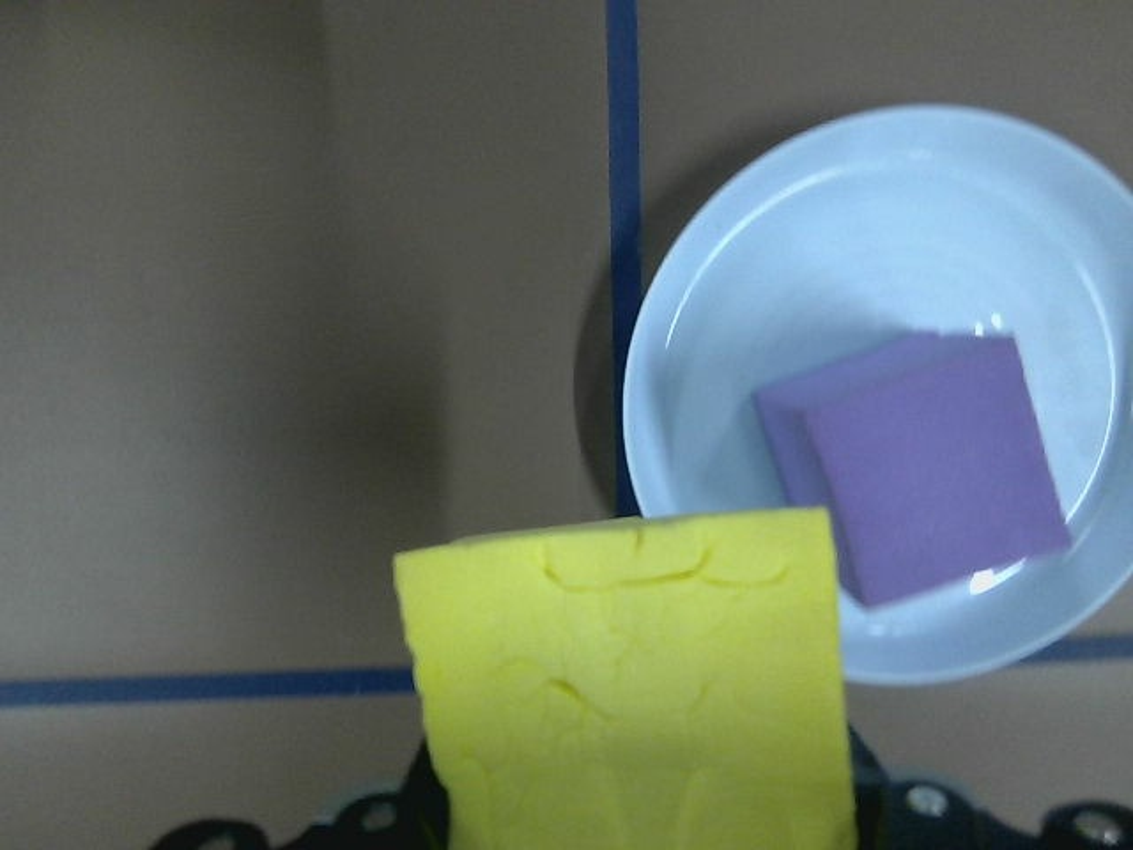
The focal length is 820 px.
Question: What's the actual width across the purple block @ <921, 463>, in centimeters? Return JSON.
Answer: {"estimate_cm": 7.4}

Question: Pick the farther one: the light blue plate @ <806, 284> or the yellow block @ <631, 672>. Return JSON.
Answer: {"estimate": "light blue plate"}

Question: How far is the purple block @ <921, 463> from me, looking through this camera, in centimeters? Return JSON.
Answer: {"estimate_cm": 23.2}

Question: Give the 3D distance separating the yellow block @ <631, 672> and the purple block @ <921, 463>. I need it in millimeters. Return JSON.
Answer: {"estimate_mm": 153}

